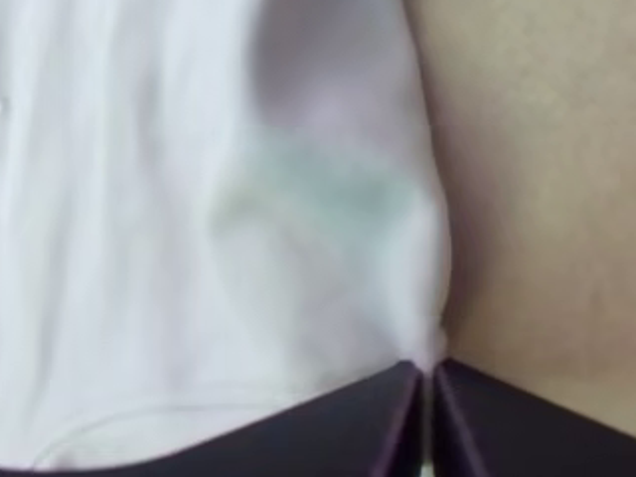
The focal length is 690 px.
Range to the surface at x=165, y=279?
The depth is 149 millimetres.

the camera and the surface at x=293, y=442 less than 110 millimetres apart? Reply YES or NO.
YES.

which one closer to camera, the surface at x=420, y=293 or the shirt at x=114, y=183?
Pretty sure it's the surface at x=420, y=293.

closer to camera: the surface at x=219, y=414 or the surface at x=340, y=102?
the surface at x=340, y=102

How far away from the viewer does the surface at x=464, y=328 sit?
It's roughly 114 millimetres from the lens.

